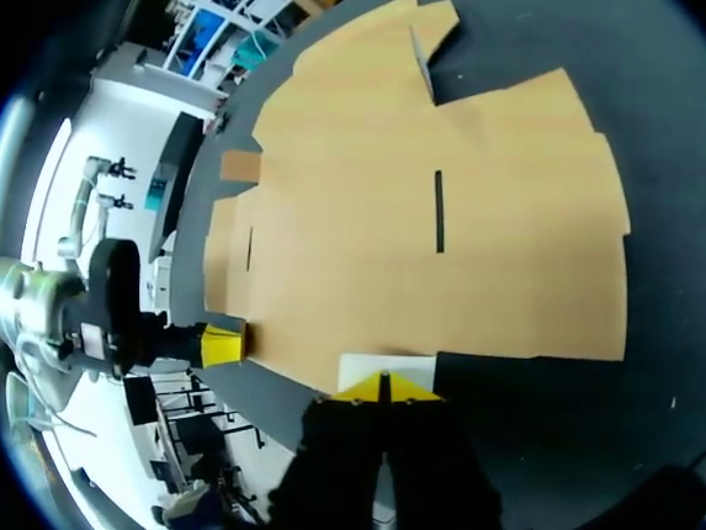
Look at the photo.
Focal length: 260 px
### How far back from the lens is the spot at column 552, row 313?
roughly 0.077 meters

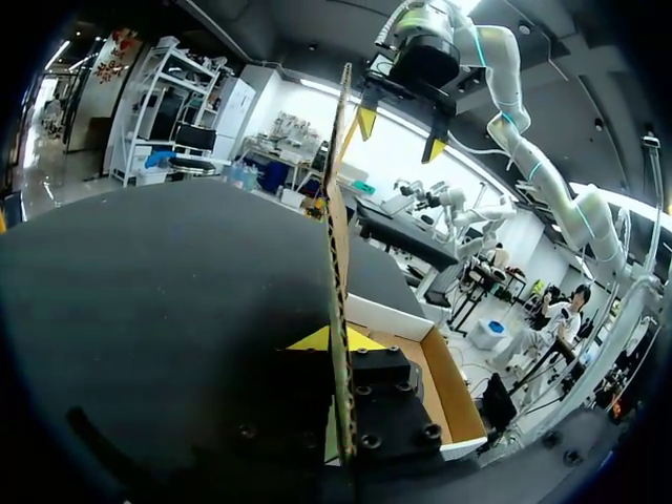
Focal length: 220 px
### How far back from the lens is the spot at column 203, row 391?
roughly 0.115 meters

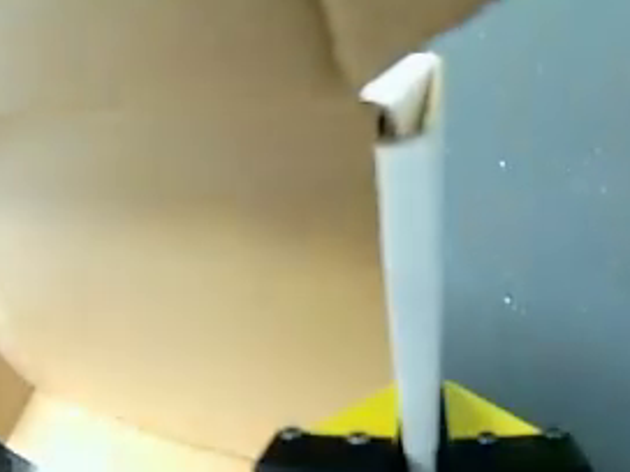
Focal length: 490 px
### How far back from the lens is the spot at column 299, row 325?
roughly 0.117 meters

